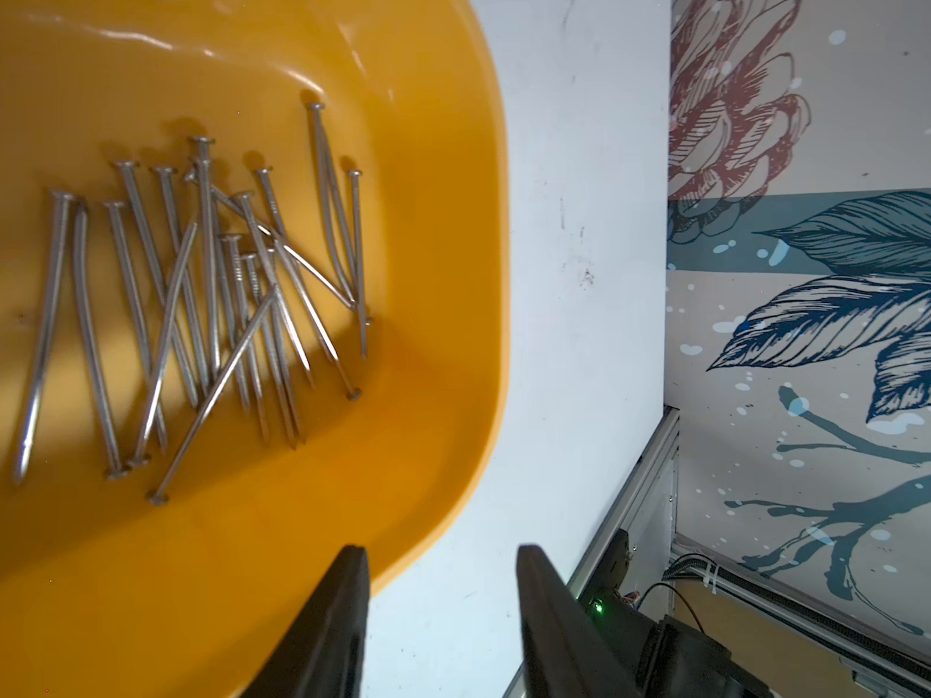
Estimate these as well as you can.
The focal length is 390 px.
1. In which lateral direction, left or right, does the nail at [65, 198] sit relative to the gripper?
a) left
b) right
a)
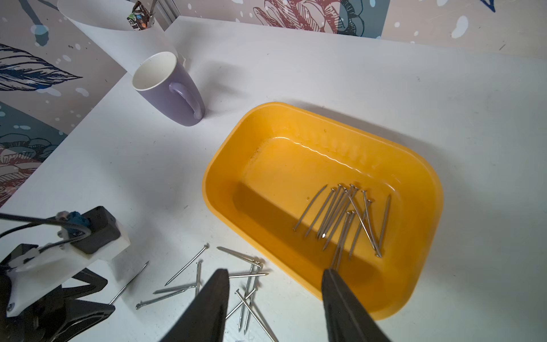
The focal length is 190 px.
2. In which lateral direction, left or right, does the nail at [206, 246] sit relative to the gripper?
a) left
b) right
a)
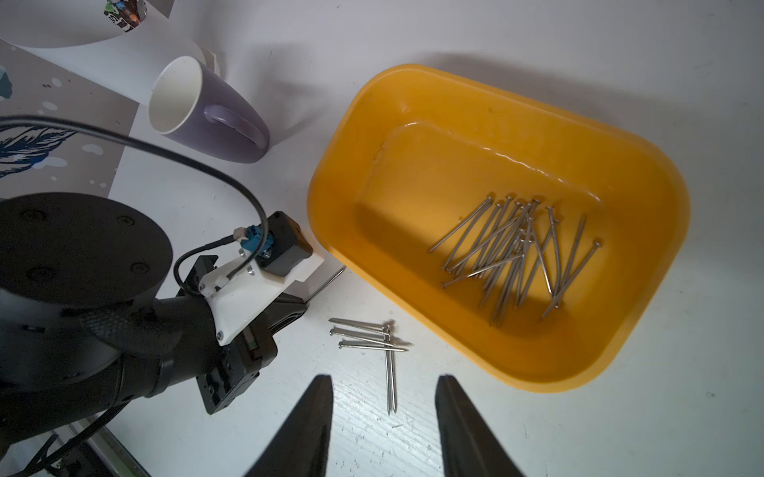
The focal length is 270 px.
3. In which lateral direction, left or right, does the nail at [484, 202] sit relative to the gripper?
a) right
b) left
a)
